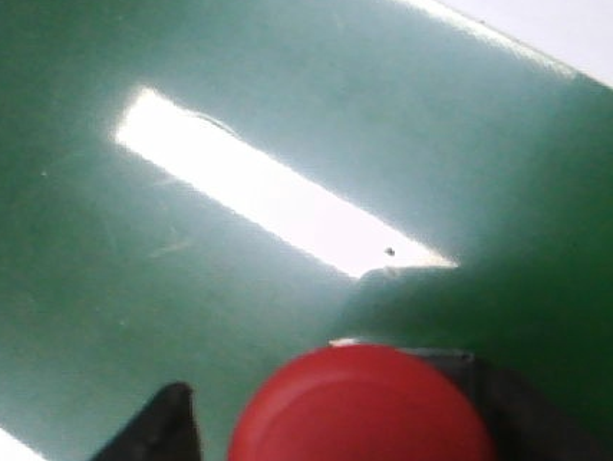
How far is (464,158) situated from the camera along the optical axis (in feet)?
0.557

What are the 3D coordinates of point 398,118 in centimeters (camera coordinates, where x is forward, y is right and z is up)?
(17.3, 2.3, 2.8)

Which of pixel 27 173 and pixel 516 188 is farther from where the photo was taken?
pixel 27 173

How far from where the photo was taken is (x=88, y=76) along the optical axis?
0.190 m

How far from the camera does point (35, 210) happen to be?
18.9 centimetres

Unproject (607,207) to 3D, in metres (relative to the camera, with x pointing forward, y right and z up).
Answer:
(0.163, 0.070, 0.005)

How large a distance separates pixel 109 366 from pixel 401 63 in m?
0.105

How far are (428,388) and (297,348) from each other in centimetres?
8.1

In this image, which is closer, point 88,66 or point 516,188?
point 516,188

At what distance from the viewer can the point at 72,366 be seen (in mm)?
183

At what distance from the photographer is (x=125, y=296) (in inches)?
7.17

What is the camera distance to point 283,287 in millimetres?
175

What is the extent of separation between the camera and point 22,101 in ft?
0.631

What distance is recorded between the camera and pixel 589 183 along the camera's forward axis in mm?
164

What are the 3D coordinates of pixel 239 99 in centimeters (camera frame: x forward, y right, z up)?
(18.1, -1.7, 3.3)

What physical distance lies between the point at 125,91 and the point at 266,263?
0.193ft

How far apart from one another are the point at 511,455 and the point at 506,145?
98 mm

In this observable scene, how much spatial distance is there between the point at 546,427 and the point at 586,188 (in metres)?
0.087

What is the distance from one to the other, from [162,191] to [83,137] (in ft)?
0.087

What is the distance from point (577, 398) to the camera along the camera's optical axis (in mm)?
160

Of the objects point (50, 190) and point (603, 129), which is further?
point (50, 190)
